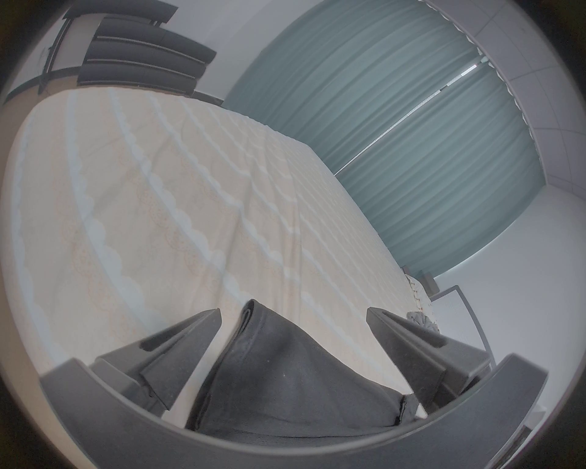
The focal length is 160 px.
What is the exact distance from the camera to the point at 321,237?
351mm

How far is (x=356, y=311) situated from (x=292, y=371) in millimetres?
220

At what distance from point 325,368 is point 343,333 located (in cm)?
9.3

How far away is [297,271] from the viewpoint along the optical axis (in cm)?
22.4

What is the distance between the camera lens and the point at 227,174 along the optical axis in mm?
227

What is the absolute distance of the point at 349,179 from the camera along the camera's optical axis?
57.39 inches

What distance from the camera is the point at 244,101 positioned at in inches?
57.12

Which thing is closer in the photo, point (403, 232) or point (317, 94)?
point (317, 94)

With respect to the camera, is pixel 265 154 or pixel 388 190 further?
pixel 388 190

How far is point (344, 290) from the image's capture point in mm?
301

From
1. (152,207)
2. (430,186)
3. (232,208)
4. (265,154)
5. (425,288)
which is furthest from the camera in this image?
(425,288)

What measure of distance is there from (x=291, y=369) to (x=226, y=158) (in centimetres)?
30.9

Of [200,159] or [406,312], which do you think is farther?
[406,312]

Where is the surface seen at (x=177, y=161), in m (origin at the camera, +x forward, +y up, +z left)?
(0.166, 0.095, 0.148)

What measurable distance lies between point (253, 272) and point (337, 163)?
154.2 cm

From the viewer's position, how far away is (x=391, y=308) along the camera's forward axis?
0.473 metres

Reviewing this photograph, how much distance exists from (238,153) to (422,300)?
1.546 metres

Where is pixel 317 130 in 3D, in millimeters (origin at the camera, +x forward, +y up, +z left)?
(1366, 1022, -255)

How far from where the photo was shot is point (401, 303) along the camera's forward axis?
63.3 cm

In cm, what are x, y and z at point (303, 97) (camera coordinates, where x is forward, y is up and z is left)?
(126.2, 136.0, -11.4)

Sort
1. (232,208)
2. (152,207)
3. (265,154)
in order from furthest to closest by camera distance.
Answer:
1. (265,154)
2. (232,208)
3. (152,207)

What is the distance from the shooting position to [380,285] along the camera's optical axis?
1.657 feet

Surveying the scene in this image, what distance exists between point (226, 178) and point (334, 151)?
1469mm
